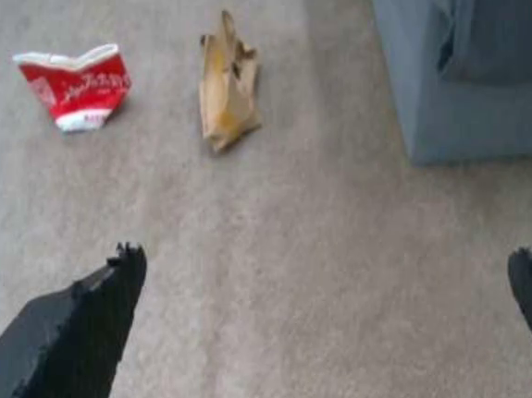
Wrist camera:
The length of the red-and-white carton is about 15.1 cm.
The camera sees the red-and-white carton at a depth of 67.0 cm.
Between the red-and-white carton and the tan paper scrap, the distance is 24.2 cm.
